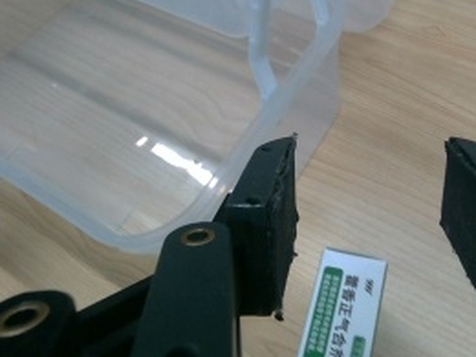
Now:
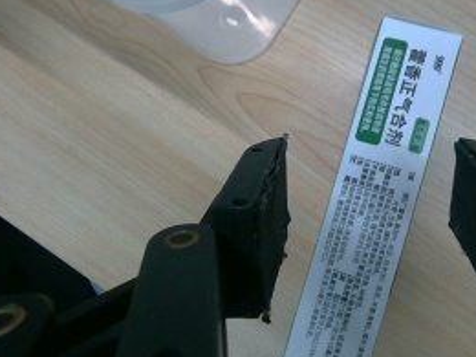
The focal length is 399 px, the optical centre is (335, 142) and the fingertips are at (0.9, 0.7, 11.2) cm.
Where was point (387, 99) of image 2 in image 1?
[328, 320]
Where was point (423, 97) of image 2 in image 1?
[358, 317]
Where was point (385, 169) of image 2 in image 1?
out of view
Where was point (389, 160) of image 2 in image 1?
out of view
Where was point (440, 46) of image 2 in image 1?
[369, 271]
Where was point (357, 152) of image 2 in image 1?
out of view
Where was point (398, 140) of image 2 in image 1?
out of view
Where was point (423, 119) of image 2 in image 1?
[360, 337]
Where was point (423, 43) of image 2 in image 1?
[356, 269]
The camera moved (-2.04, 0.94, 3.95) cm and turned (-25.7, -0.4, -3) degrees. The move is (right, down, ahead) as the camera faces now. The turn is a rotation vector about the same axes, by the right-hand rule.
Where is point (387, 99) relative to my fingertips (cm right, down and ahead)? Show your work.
In image 1: (328, 320)
Lens distortion: small
Without the rotation = (328, 320) rotated by (25.7, 0.4, 3) degrees = (327, 130)
Parallax in x = 327 - 387 = -60 px
Pixels from centre = 327 - 335 = -8 px
Depth = (focal length × move right - pixels from centre × move ahead) / parallax = (399 × (-2.04) - (-8) × 3.95) / (-60) = (-813.96 - (-31.6)) / (-60) = -782.36 / (-60) = 13.0 cm
Right of the camera = (x - centre x) × depth / focal length = (387 - 335) × 13.0 / 399 = 1.7 cm
Down from the camera = (y - centre y) × depth / focal length = (99 - 142) × 13.0 / 399 = -1.4 cm
Offset = (right, down, depth) - fingertips = (1.7, -1.4, 13.0) - (0.9, 0.7, 11.2) = (0.8, -2.1, 1.8) cm
Would the fingertips close on that exact spot? no
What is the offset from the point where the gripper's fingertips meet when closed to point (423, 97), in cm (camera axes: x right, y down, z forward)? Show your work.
In image 1: (358, 317)
Lens distortion: small
Without the rotation = (358, 317) rotated by (25.7, 0.4, 3) degrees = (355, 129)
Parallax in x = 355 - 423 = -68 px
Pixels from centre = 355 - 335 = 20 px
Depth = (focal length × move right - pixels from centre × move ahead) / parallax = (399 × (-2.04) - 20 × 3.95) / (-68) = (-813.96 - 79) / (-68) = -892.96 / (-68) = 13.1 cm
Right of the camera = (x - centre x) × depth / focal length = (423 - 335) × 13.1 / 399 = 2.9 cm
Down from the camera = (y - centre y) × depth / focal length = (97 - 142) × 13.1 / 399 = -1.5 cm
Offset = (right, down, depth) - fingertips = (2.9, -1.5, 13.1) - (0.9, 0.7, 11.2) = (2.0, -2.2, 1.9) cm
Would the fingertips close on that exact spot? no
